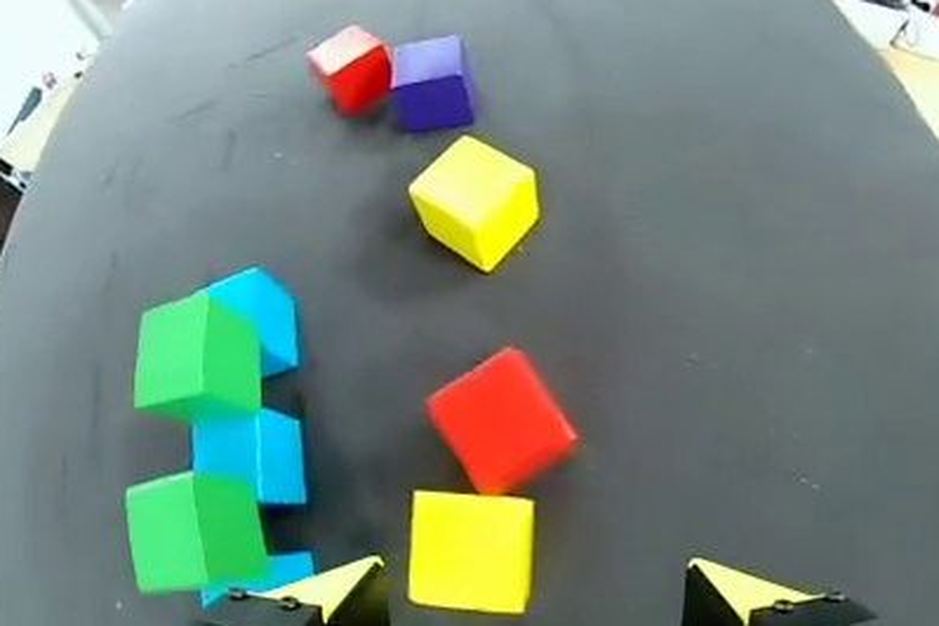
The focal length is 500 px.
gripper opening for the red cube - 3 cm
depth of the red cube - 13 cm
